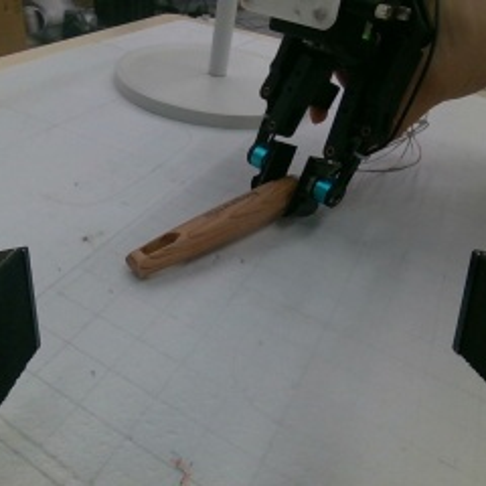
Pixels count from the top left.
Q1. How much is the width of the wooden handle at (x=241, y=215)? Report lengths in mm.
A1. About 21 mm, judging by the image.

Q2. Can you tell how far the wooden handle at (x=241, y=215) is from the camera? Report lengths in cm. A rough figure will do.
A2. It's 26 cm away.

